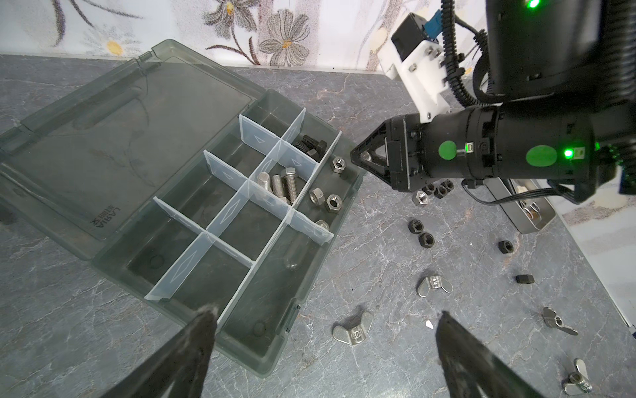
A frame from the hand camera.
> How far back from the lens is the point at (524, 347)? A rough figure will do.
35 cm
> Check which of the point at (562, 138) and the point at (452, 278) is farther from the camera.
the point at (452, 278)
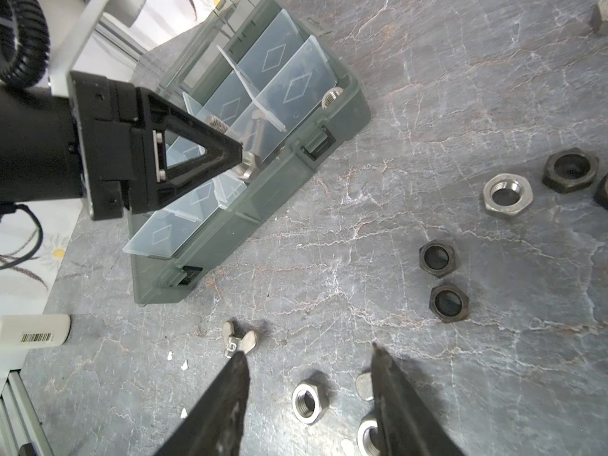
> How far back from the lens is the point at (512, 309)? A rough figure will do.
15 cm
> Check which of the point at (166, 105) and the point at (356, 16) is farther from the camera.
the point at (356, 16)
